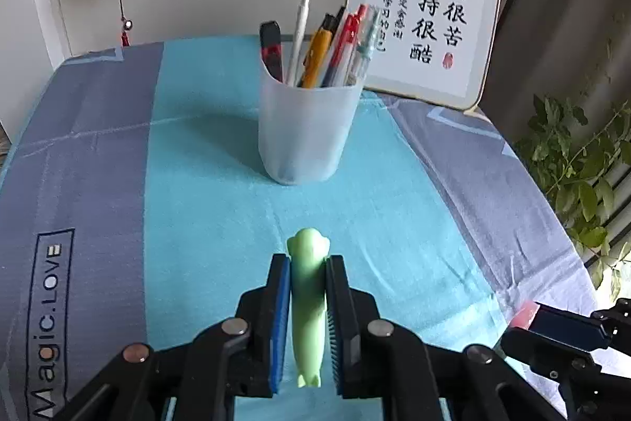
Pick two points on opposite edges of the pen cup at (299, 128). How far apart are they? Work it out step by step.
True span ≈ 6.6 cm
Opposite edges: (258, 120), (346, 139)
Span in the image = √((346 - 258)² + (139 - 120)²) = 90 px
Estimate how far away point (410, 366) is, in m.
0.06
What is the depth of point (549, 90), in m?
0.62
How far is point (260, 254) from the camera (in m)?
0.22
